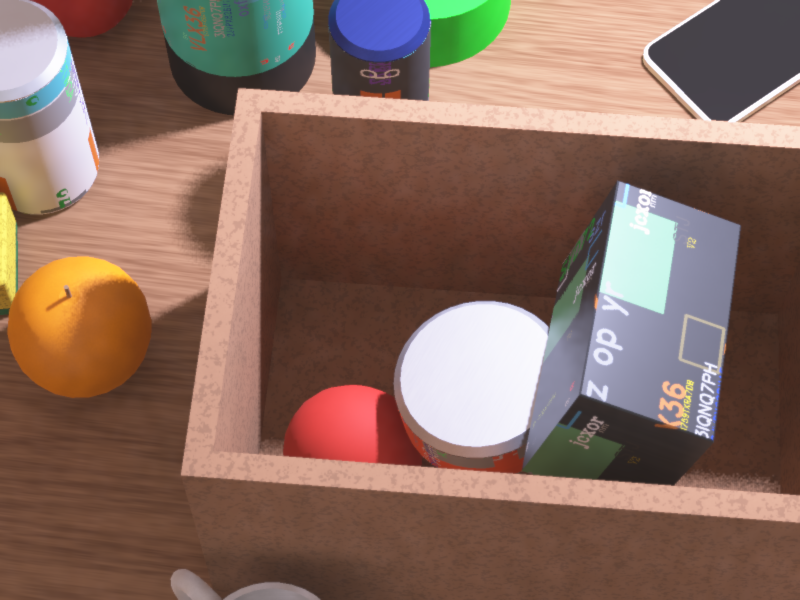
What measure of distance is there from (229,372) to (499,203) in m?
0.183

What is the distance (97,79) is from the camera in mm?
1073

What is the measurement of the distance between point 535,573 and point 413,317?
0.652ft

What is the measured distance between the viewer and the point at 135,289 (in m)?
0.949

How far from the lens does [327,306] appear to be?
99.9cm

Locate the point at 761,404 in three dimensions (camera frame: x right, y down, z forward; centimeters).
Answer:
(19.4, 5.6, 97.1)

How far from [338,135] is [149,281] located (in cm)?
18.9

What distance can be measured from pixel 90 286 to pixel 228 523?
0.175 metres

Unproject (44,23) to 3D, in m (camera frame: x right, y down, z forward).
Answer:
(-0.185, -0.144, 0.942)

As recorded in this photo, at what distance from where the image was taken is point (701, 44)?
107.5 centimetres

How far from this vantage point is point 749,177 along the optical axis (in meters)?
0.876

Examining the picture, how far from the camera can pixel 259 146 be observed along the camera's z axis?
34.01 inches

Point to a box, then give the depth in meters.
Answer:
(635, 344), 0.795 meters

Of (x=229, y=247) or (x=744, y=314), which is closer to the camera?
(x=229, y=247)

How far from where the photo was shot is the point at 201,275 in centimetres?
101.2

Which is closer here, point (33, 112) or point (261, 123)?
point (261, 123)

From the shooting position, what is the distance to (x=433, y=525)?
0.802 metres

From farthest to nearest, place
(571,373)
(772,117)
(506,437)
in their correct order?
(772,117) → (506,437) → (571,373)
